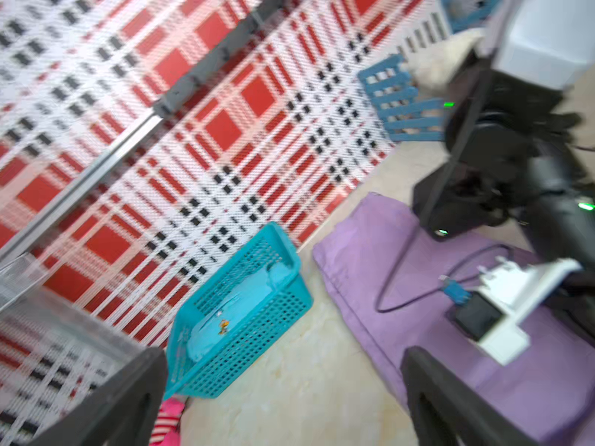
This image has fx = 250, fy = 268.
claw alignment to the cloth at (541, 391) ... 0.240 m right and 0.148 m down.
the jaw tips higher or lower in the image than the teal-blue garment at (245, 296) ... Lower.
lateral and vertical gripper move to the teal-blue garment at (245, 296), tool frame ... 0.071 m left and 0.279 m down.
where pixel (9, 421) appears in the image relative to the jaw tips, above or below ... Below.
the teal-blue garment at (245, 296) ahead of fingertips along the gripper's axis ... 0.335 m.
